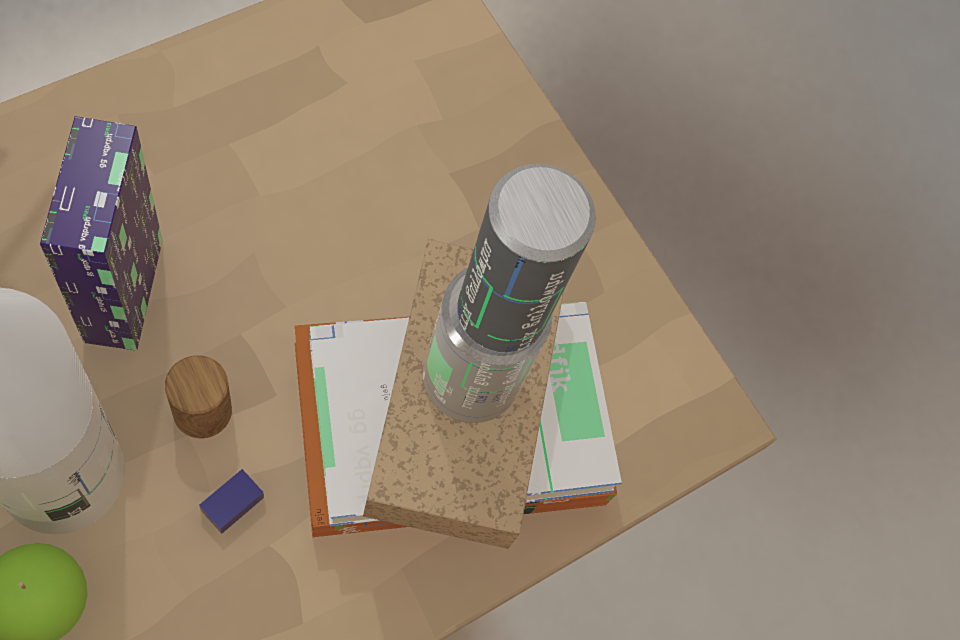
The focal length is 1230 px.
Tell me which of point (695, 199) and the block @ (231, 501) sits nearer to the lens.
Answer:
The block @ (231, 501), by the look of it.
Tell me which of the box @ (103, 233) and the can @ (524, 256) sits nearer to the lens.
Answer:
The can, by the look of it.
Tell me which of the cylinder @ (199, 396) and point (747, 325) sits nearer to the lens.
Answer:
The cylinder @ (199, 396), by the look of it.
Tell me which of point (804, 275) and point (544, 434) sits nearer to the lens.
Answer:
Point (544, 434), by the look of it.
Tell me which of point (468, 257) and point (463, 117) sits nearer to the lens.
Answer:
Point (468, 257), by the look of it.
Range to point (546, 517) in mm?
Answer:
It's about 913mm away.
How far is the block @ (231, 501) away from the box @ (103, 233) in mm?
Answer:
Straight line: 218mm.
